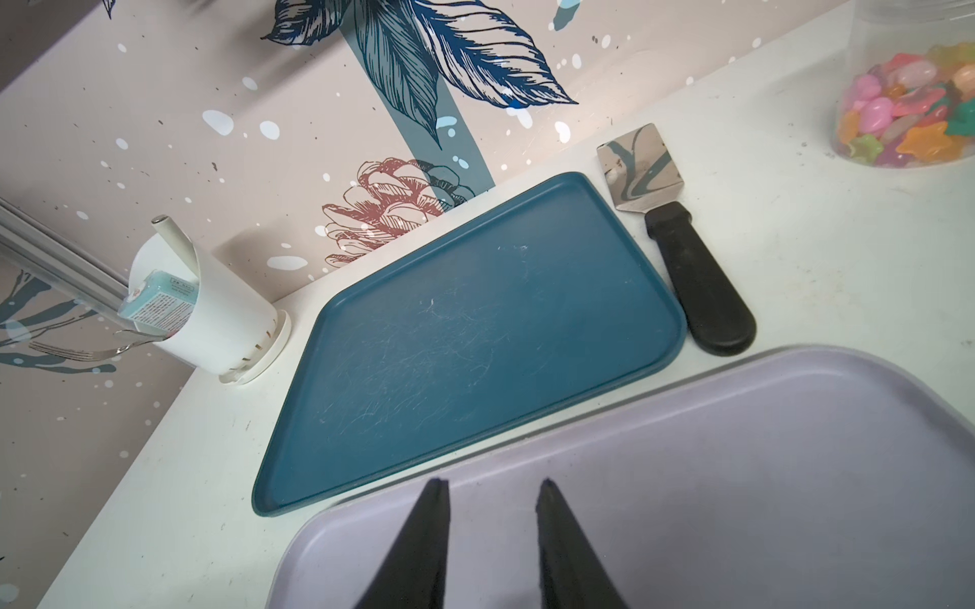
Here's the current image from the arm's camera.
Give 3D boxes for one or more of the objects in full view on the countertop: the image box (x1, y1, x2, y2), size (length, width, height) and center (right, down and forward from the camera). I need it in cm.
- black handled spatula: [598, 124, 757, 356]; [27.9, 6.2, 2.1]; [14.8, -7.7, 29.4] cm

